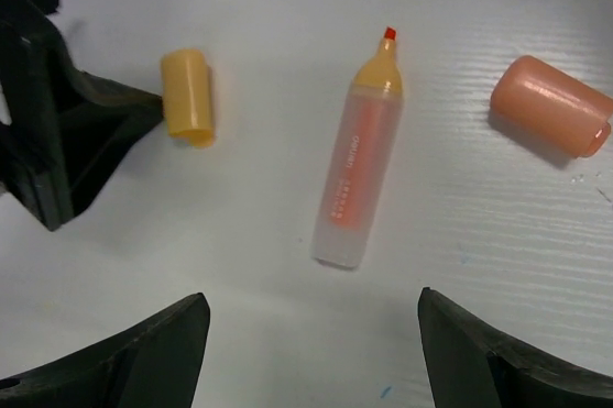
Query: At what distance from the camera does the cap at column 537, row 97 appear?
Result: about 15.9 cm
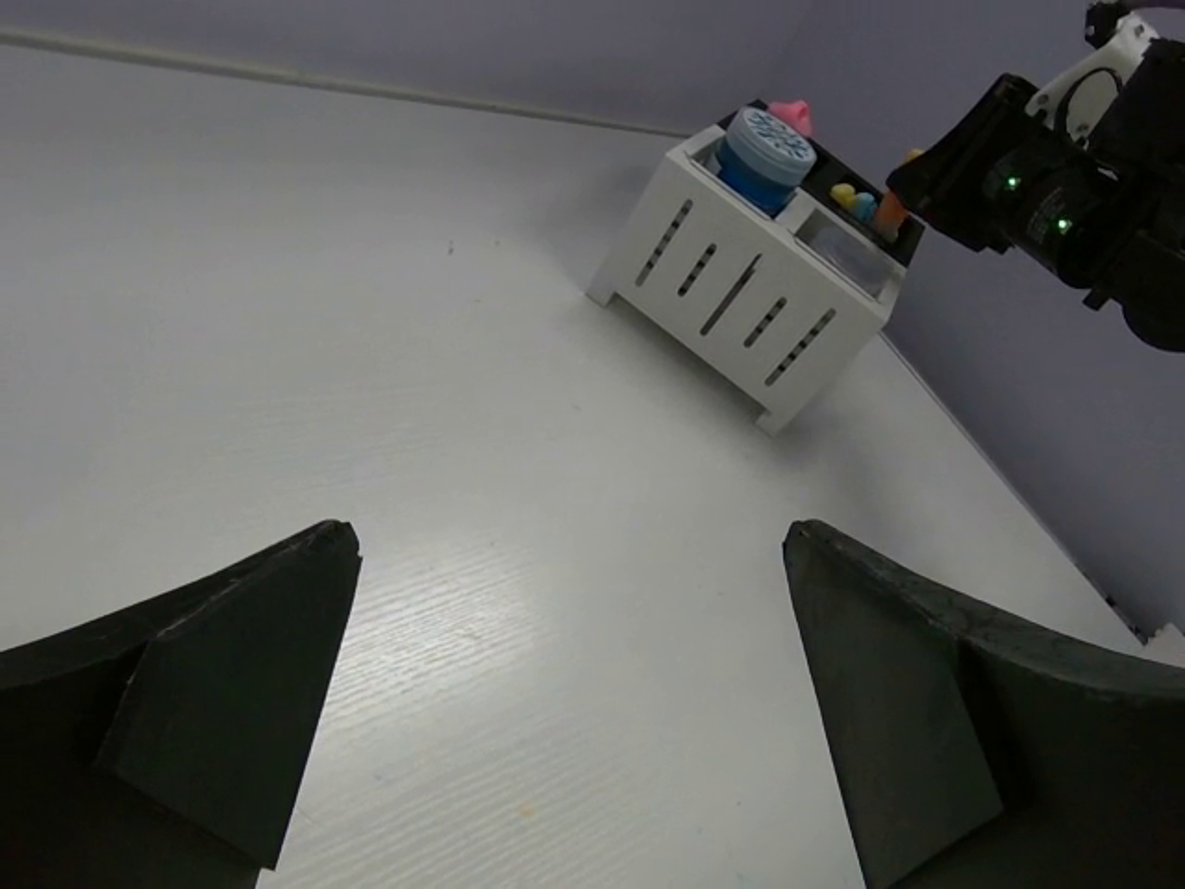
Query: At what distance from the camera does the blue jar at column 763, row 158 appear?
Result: about 48.2 cm
